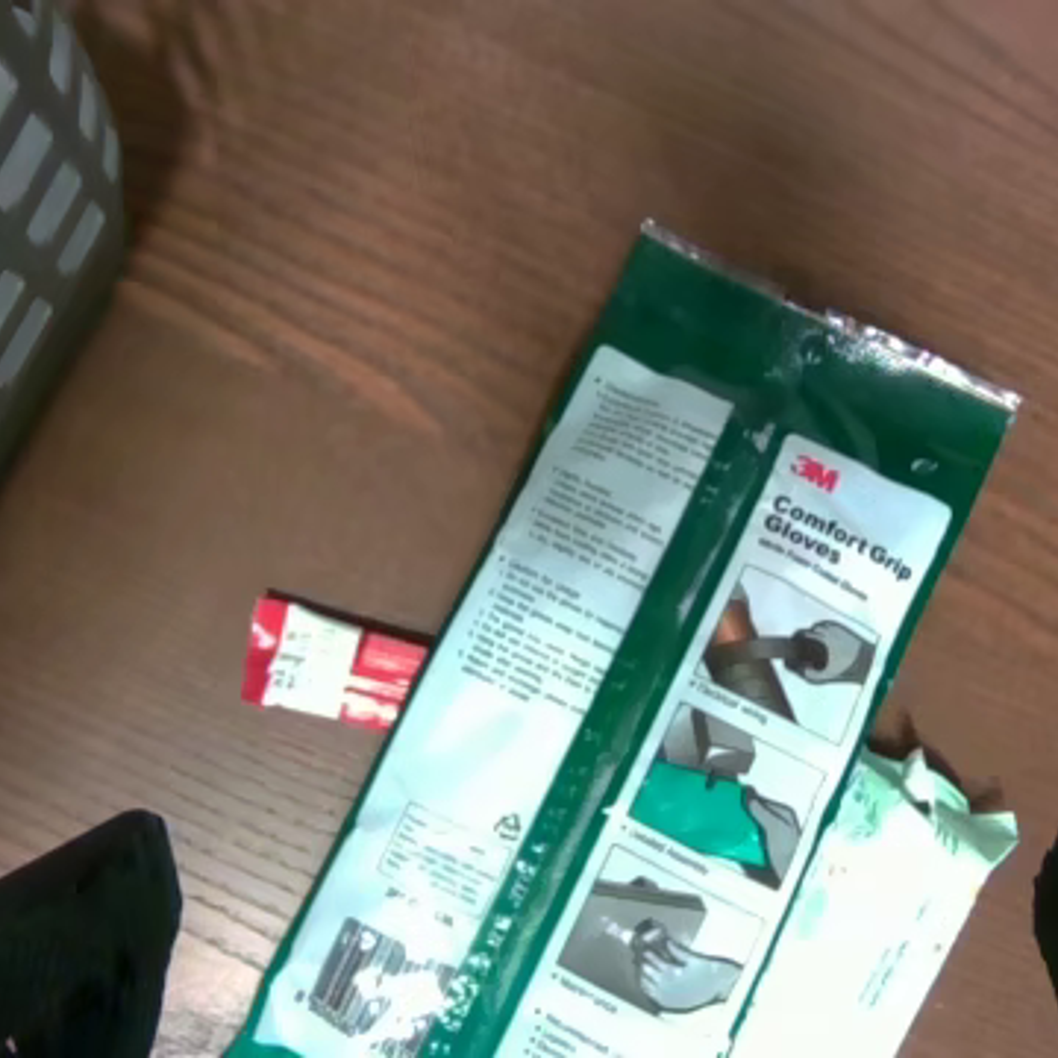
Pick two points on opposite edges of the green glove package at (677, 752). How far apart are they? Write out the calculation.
Physical span ≈ 13.4 cm
Endpoints: (443, 635), (835, 831)
Span in the image = √((835 - 443)² + (831 - 635)²) = 438 px
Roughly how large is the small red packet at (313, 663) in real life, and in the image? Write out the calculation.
Physical span ≈ 5.2 cm
Endpoints: (247, 644), (405, 690)
Span in the image = √((405 - 247)² + (690 - 644)²) = 165 px
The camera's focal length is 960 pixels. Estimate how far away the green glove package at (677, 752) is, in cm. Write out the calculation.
Depth = focal length · physical span / span in the image = 960 · 13.4 / 438 = 29.4 cm
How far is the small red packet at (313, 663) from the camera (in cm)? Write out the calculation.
Depth = focal length · physical span / span in the image = 960 · 5.2 / 165 = 30.3 cm
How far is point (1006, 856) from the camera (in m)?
0.329
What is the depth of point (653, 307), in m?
0.320
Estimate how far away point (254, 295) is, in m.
0.320
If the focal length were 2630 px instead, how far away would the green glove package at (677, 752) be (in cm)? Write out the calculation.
Depth = focal length · physical span / span in the image = 2630 · 13.4 / 438 = 80.5 cm
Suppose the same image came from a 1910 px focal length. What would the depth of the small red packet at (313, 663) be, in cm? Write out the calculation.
Depth = focal length · physical span / span in the image = 1910 · 5.2 / 165 = 60.2 cm
